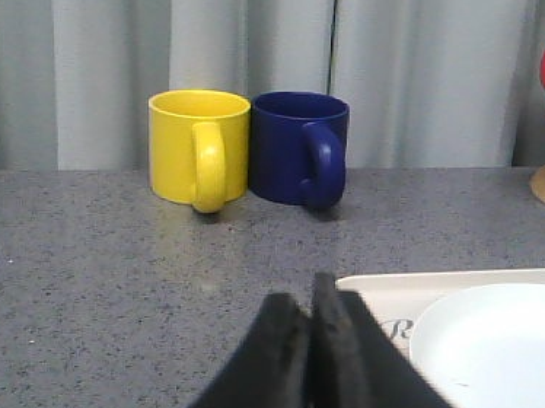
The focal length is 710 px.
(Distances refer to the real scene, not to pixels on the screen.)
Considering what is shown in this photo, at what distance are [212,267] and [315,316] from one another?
41.3cm

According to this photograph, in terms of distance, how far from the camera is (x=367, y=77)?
0.680 meters

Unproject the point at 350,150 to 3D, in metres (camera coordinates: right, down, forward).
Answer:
(0.078, -0.053, 0.709)

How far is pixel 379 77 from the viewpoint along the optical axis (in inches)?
27.06

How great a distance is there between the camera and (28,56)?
66.8 centimetres

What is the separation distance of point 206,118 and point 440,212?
22.1 cm

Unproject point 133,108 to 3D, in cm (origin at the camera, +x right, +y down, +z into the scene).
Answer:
(-13.2, -9.1, 68.7)

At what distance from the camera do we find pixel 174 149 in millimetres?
607

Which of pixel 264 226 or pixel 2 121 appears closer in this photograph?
pixel 264 226

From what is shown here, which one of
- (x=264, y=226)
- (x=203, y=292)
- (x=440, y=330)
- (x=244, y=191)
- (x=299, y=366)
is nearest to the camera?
(x=299, y=366)

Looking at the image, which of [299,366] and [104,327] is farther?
[104,327]

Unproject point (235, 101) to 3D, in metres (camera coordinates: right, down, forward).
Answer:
(-0.034, -0.094, 0.652)

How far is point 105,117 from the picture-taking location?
26.52 inches

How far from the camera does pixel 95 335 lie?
1.446ft

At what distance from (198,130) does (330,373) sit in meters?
0.498

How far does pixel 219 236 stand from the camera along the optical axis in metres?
0.570

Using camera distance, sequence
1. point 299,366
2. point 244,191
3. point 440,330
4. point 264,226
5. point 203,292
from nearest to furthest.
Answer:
point 299,366
point 440,330
point 203,292
point 264,226
point 244,191

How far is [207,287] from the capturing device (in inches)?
19.55

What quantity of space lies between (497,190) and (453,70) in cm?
12.4

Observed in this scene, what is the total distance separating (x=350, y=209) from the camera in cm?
62.6

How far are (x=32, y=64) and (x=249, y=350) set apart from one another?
24.82 inches

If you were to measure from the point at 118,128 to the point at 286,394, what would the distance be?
62.2 centimetres
